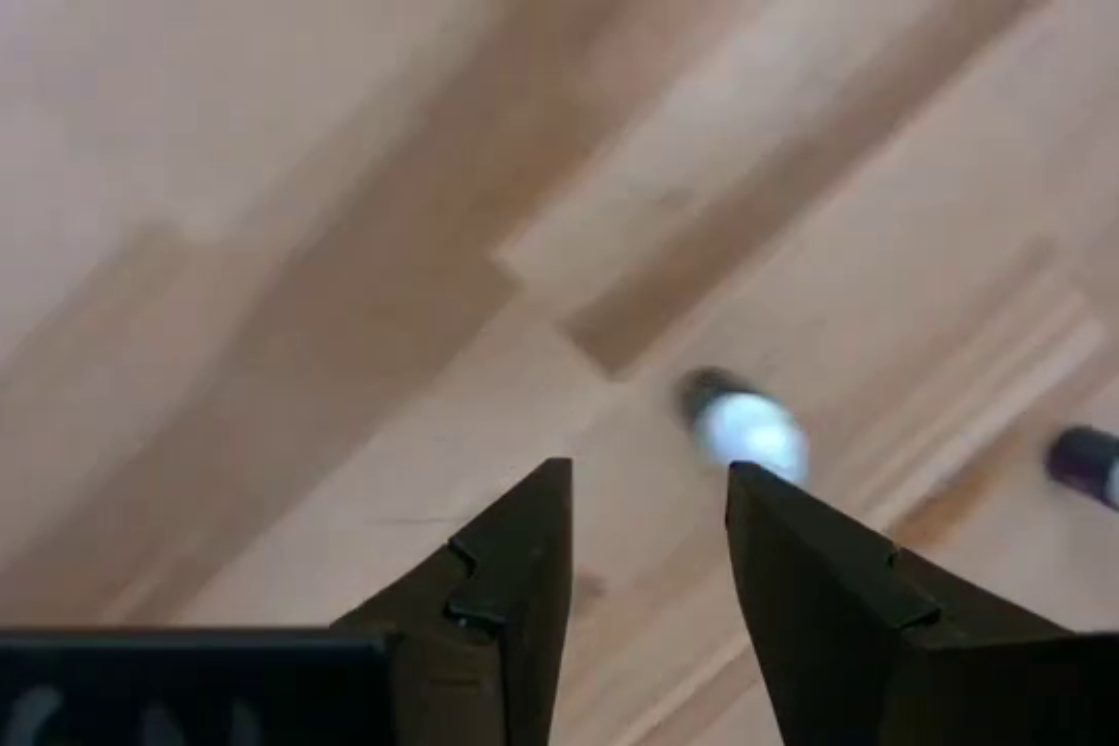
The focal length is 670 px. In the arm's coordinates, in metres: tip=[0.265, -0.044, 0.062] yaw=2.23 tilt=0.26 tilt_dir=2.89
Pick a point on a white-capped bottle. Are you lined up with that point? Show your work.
White-capped bottle: pixel (742, 427)
Spot straight below the gripper: (591, 410)
Error right in the image ≈ 0.026 m
Error up in the image ≈ 0.003 m
Image right, in the arm's axes = (cos(yaw), sin(yaw)) = (cos(2.23), sin(2.23)) = (-0.612, 0.790)
Image up, in the arm's axes = (-sin(yaw), cos(yaw)) = (-0.790, -0.612)
Move = error right · image right + error up · image up = 0.026 · (-0.612, 0.790) + 0.003 · (-0.790, -0.612) = (-0.018, 0.019) m
New position = tip + move = (0.265, -0.044) + (-0.018, 0.019) = (0.247, -0.025) m
Distance to move = √((-0.018)² + 0.019²) = 0.026 m
Lined up (within 0.02 m)? 0.026 ≥ 0.02, so no
